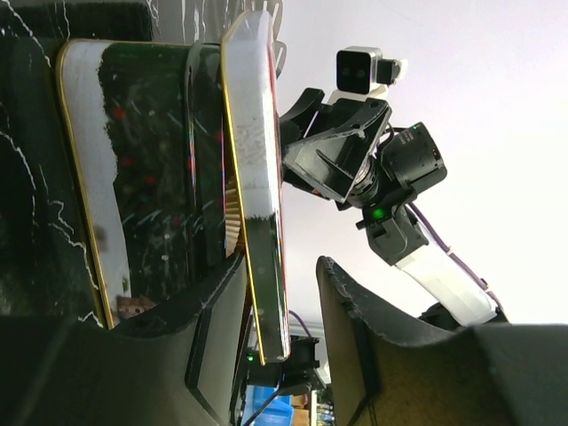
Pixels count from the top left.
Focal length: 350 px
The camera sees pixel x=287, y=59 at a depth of 24.7 inches.
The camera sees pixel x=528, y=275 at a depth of 31.8 inches.
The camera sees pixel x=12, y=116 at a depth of 3.8 inches.
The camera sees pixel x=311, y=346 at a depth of 24.4 inches.
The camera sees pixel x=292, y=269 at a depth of 36.2 inches.
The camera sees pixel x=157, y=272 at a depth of 5.4 inches.
